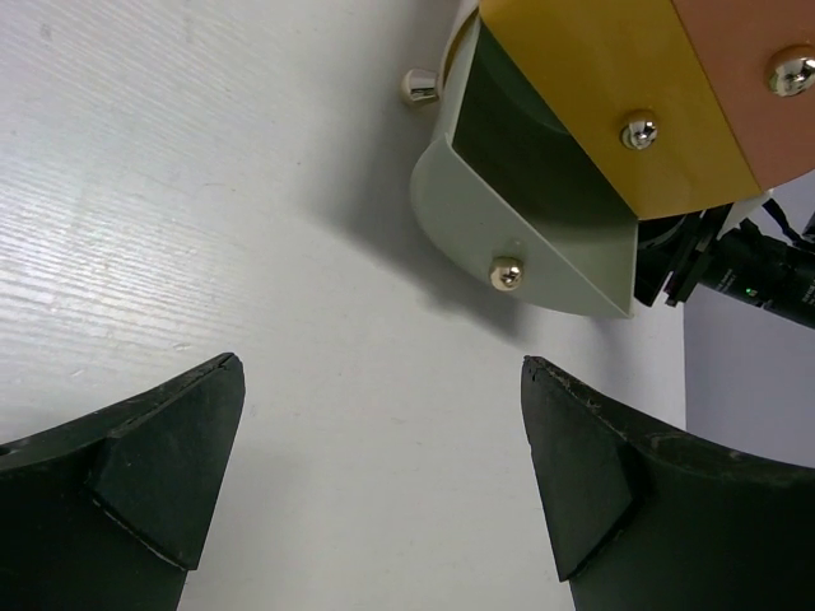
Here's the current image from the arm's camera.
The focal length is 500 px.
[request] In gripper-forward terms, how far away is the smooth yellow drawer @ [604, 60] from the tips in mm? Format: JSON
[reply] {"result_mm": 192}
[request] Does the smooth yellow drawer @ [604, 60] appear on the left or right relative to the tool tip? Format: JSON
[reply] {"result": "right"}
